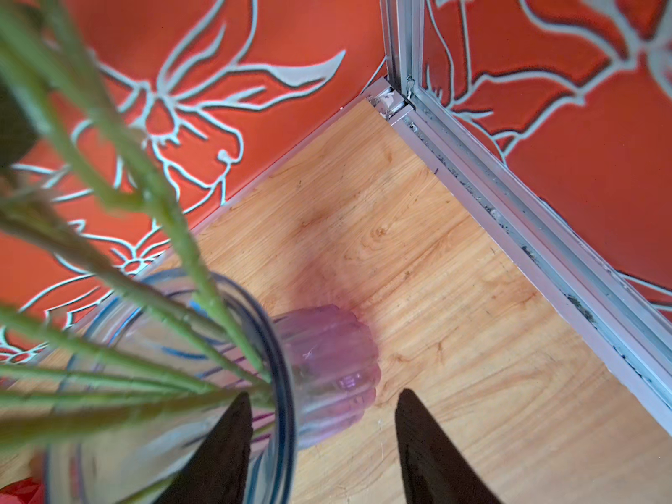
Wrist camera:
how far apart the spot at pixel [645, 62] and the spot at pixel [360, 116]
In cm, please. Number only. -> 25
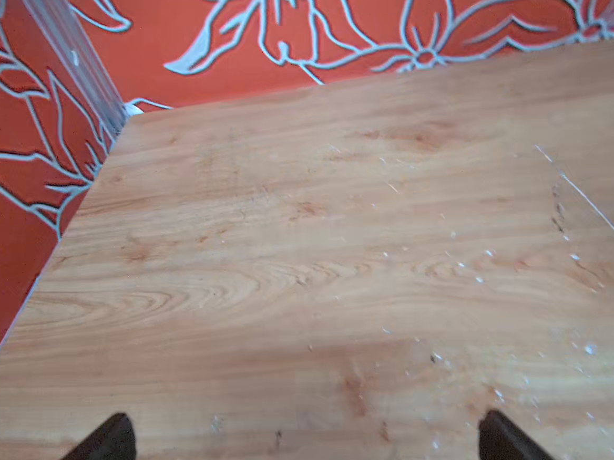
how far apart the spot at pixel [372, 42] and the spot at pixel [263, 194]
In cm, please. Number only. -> 29
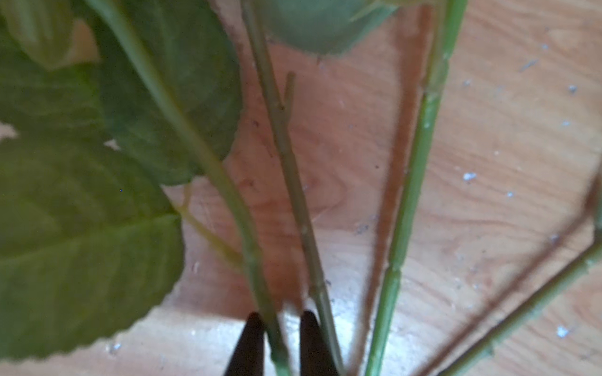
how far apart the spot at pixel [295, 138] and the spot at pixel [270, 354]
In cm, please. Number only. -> 7
